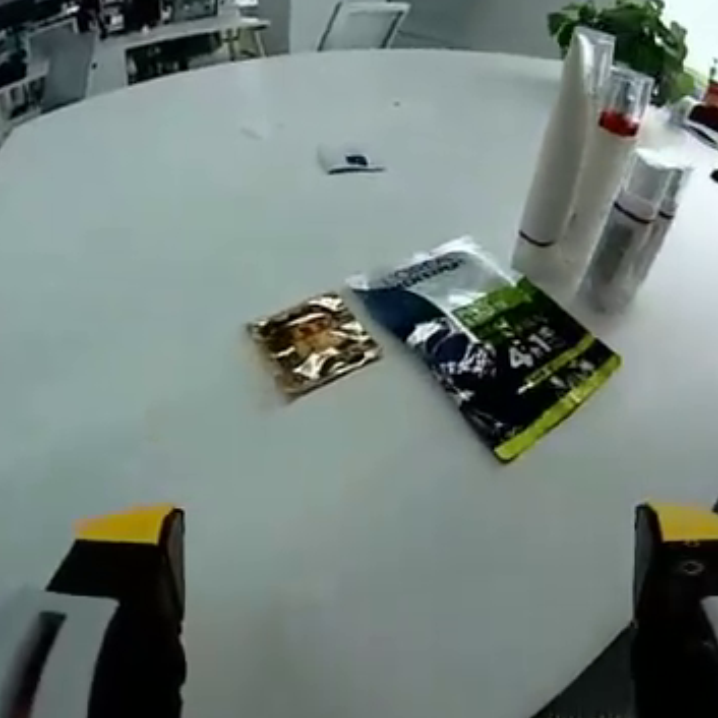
Measured in real life, the narrower of the gold sachet at 314,344 and the dark-green pouch at 487,340 is the gold sachet.
Along the camera's depth axis, the small card at 348,159 relative to the gold sachet at 314,344 is farther.
To sit at the horizontal centre of the frame, the dark-green pouch at 487,340 should move left.
For the small card at 348,159 versus the gold sachet at 314,344 in the camera frame, the vertical direction is up.
from the camera's view, the dark-green pouch at 487,340 is, relative to the small card at 348,159, on the right.
The vertical direction in the picture that takes the dark-green pouch at 487,340 to the small card at 348,159 is up.
